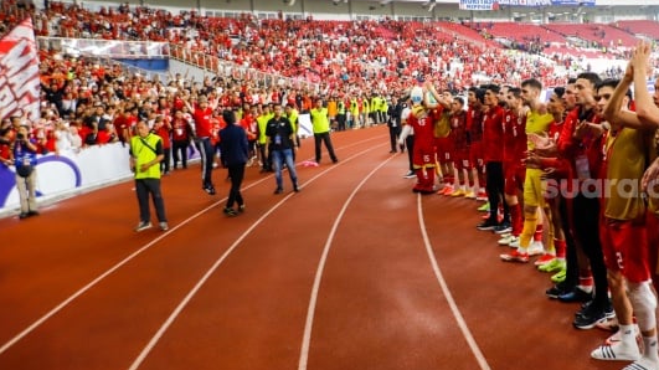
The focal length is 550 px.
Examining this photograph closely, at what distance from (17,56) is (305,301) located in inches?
359

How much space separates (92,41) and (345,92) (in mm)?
12873

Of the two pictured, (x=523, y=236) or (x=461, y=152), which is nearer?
(x=523, y=236)

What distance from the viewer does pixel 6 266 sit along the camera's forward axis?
803 cm

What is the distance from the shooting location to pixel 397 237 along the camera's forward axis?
8.21m

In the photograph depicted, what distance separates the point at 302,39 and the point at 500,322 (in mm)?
34063

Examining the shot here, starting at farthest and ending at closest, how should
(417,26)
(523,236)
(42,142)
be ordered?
1. (417,26)
2. (42,142)
3. (523,236)

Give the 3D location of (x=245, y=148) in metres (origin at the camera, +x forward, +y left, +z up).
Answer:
(10.37, 1.58, 0.69)

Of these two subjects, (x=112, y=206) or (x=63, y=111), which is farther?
(x=63, y=111)

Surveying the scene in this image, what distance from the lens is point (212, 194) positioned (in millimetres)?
12389

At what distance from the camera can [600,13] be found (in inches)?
2509

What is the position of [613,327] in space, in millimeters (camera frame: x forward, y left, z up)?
(4523, -2345, -1173)

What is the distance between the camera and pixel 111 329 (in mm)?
5495

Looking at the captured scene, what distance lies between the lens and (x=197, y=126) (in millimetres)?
13818

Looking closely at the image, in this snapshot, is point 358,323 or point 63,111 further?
point 63,111

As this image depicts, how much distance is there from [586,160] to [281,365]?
3000mm

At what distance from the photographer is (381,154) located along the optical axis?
1811 centimetres

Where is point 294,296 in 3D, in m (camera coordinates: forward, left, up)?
(6.05, 0.38, -1.22)

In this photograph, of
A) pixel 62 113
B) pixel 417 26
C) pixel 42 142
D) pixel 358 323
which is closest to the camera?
pixel 358 323

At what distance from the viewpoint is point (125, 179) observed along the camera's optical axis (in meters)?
15.0

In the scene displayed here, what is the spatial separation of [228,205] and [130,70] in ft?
50.3

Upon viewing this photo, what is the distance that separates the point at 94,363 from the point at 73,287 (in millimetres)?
2434

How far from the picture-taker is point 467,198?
35.1ft
